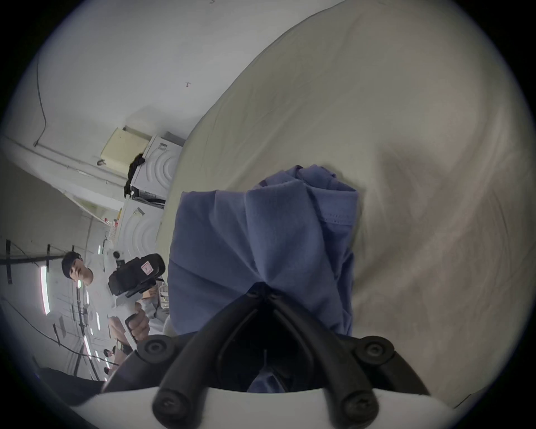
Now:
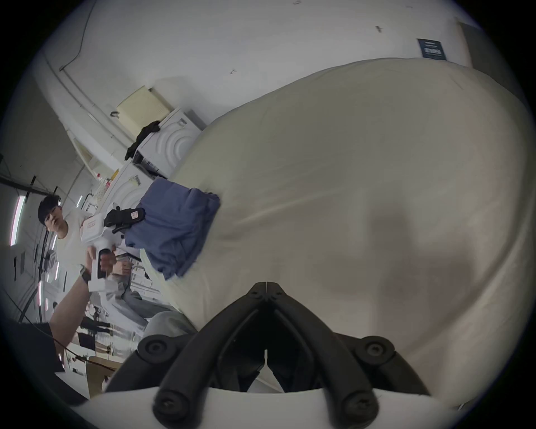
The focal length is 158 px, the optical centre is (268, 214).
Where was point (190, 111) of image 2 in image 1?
[166, 133]
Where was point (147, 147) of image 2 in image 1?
[140, 180]
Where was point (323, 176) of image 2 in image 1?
[241, 151]
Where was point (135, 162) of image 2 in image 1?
[134, 197]
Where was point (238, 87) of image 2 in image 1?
[198, 95]
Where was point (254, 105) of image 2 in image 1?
[214, 108]
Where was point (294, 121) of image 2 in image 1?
[232, 111]
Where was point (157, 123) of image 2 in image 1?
[141, 155]
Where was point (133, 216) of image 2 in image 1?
moved
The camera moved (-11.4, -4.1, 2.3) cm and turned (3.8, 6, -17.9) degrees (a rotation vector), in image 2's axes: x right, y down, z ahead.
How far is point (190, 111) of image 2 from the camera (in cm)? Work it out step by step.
Same point in image 1: (166, 133)
Lens distortion: too large to triangulate
Depth ≈ 121.8 cm
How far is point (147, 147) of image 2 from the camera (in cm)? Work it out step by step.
Same point in image 1: (140, 180)
Lens distortion: too large to triangulate
Depth ≈ 89.1 cm
